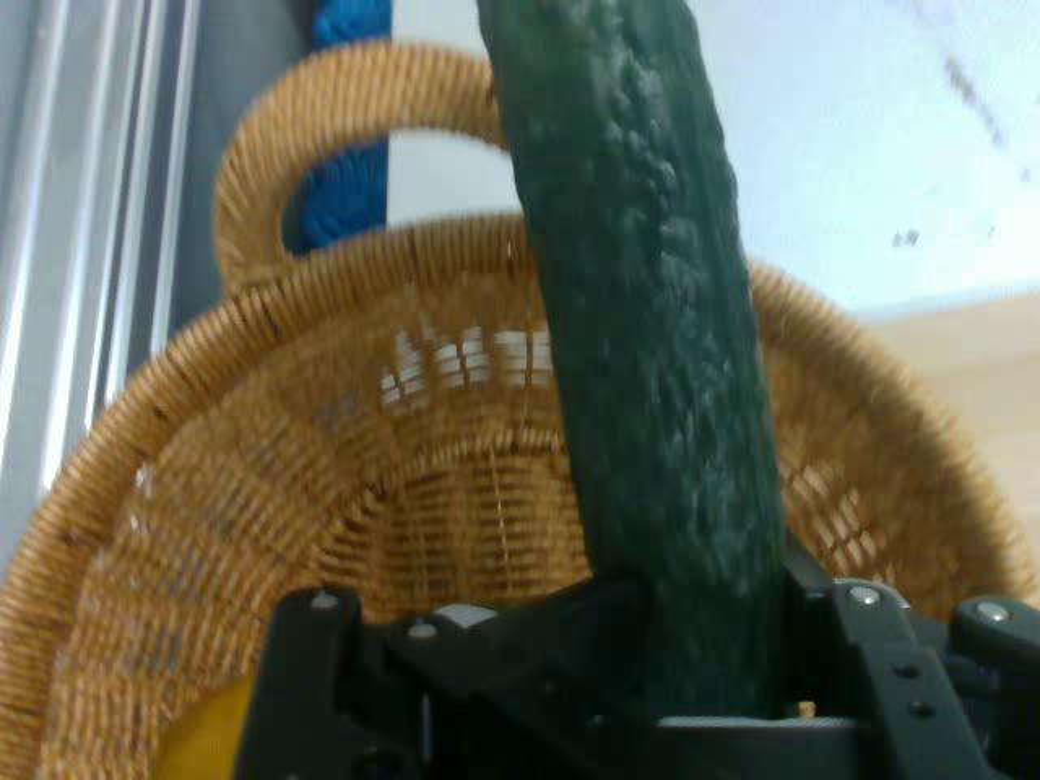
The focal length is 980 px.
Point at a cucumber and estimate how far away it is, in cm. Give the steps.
Position in the image: (626, 186)
Edge pixels: (556, 371), (756, 331)
Apparent span = √((756 − 556)² + (371 − 331)²) = 204 px
Actual span ≈ 3.2 cm
Depth = focal length × actual span ÷ apparent span = 980 × 3.2 ÷ 204 = 15.4 cm
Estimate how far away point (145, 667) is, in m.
0.293
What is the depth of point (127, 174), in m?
0.488
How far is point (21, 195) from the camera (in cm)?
47.3
